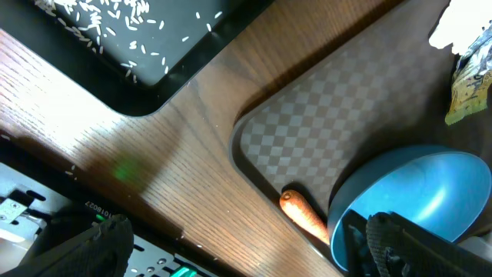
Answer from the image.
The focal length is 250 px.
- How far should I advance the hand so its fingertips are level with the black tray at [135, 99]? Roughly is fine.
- 12 centimetres
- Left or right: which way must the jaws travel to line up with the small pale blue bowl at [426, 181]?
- Right
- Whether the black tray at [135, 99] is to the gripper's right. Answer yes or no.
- No
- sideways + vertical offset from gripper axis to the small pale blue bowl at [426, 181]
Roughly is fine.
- 24 centimetres right, then 12 centimetres down
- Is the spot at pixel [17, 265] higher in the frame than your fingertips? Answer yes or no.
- No
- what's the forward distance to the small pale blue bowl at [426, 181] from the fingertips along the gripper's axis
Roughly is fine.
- 20 centimetres
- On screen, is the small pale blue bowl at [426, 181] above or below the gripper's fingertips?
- Above
